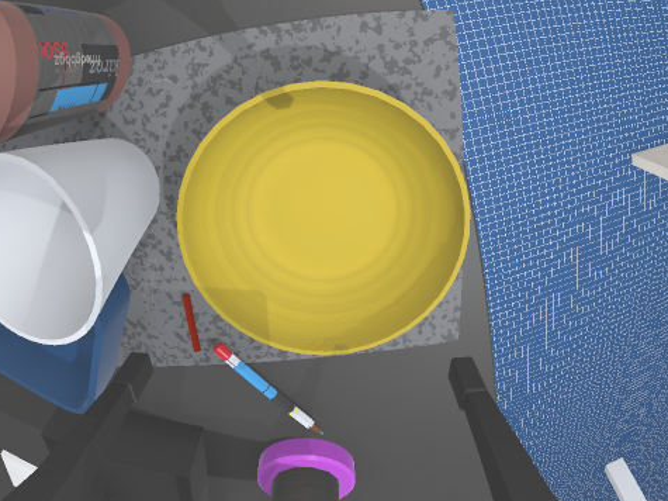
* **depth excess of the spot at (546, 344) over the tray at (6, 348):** 915 mm
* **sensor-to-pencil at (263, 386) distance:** 285 mm
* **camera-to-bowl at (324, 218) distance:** 236 mm
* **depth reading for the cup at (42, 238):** 192 mm
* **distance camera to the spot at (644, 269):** 1066 mm
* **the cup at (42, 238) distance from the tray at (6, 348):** 152 mm
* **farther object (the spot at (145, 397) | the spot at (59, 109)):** the spot at (145, 397)
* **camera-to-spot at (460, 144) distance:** 222 mm
